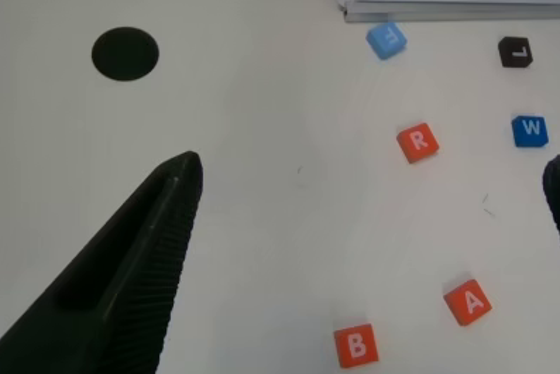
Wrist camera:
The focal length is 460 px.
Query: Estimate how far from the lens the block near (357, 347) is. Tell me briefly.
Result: The depth of the block near (357, 347) is 36.5 centimeters.
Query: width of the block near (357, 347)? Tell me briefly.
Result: The estimated width of the block near (357, 347) is 3.0 centimeters.
